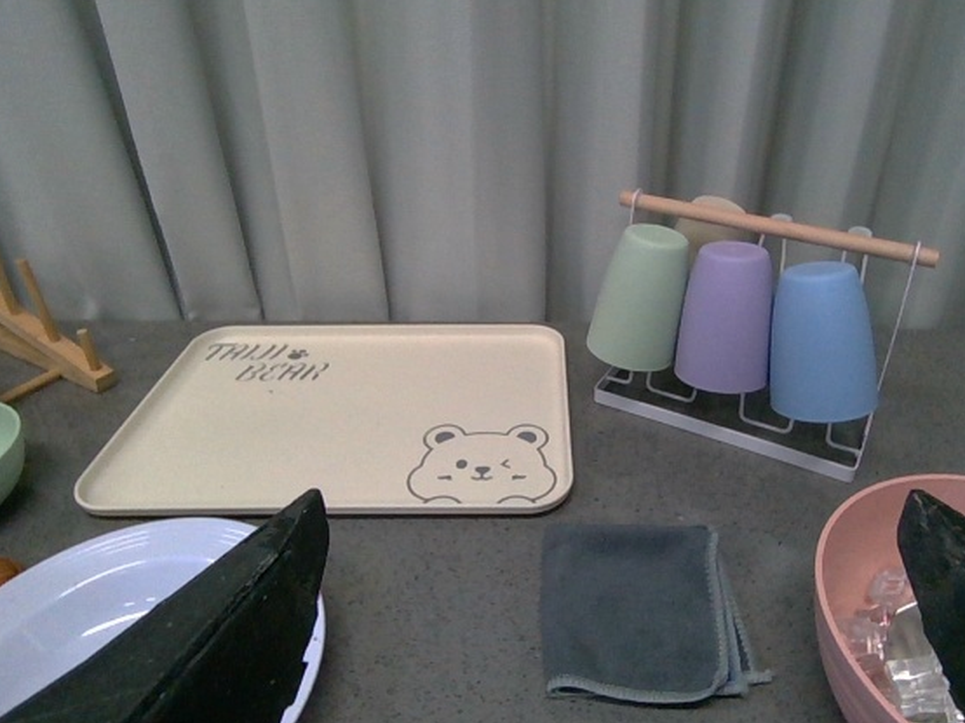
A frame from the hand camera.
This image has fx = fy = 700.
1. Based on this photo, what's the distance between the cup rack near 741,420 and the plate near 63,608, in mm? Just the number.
507
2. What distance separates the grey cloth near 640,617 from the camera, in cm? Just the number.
43
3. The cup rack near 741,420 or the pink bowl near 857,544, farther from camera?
cup rack
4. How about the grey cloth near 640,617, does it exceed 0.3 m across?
No.
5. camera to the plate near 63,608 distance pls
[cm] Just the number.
41
